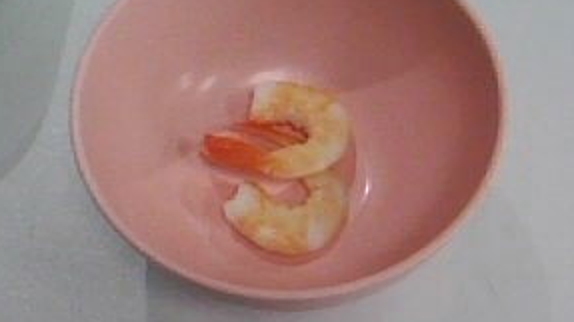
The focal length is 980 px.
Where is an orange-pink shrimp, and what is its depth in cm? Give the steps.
Position in the image: (297, 135)
Edge pixels: (231, 130), (351, 130)
Span in pixels = 351 - 231 = 120 px
True span ≈ 4.3 cm
Distance = focal length * true span / span in pixels = 980 * 4.3 / 120 = 35.1 cm
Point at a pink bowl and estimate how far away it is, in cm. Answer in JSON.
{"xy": [331, 11], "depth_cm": 34.8}
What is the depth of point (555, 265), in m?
0.34
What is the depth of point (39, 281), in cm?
34.3
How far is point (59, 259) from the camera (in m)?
0.35
